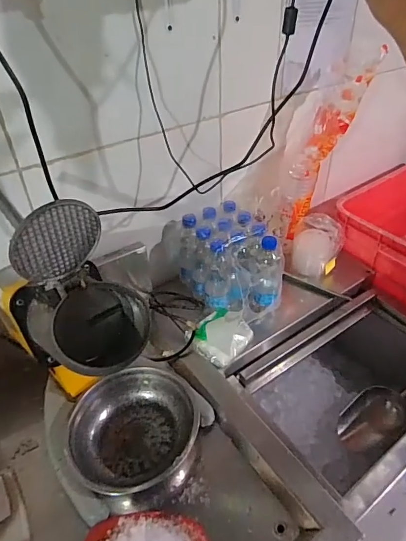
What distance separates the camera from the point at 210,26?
683 mm

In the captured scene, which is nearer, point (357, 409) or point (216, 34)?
point (216, 34)

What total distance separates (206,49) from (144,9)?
0.456 ft

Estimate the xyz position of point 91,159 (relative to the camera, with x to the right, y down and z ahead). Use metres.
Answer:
(-0.196, -0.200, 0.699)

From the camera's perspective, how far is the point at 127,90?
2.176 feet

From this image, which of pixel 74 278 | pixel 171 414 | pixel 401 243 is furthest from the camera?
pixel 401 243

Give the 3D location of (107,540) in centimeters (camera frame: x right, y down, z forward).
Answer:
(-11.8, 33.6, 50.8)

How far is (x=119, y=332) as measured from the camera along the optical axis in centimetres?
56.8

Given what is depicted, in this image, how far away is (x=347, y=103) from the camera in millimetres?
788

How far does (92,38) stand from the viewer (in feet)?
1.954

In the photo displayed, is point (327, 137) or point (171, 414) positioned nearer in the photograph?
point (171, 414)

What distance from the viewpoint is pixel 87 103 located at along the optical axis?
0.639 meters

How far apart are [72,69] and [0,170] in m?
0.192

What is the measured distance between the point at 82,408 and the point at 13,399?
0.838ft

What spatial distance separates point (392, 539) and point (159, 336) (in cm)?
102.9

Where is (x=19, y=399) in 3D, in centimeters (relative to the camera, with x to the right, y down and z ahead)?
(-37.2, 26.1, 83.6)

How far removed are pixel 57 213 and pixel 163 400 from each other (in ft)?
1.356

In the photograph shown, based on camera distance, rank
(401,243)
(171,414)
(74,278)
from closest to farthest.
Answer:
(74,278)
(171,414)
(401,243)

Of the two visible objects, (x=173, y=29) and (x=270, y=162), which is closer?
(x=173, y=29)

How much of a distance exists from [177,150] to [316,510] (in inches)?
25.62

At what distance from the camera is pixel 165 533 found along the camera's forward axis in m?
0.510

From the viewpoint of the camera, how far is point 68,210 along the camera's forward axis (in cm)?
42.7

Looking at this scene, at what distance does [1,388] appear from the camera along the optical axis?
2.662 feet
